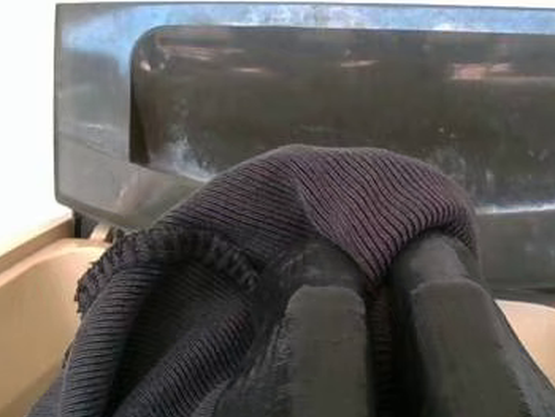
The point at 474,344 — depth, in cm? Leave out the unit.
6.2
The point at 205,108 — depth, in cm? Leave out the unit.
41.1
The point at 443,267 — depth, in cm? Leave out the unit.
8.0
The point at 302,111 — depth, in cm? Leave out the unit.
39.3
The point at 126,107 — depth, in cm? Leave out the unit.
42.0
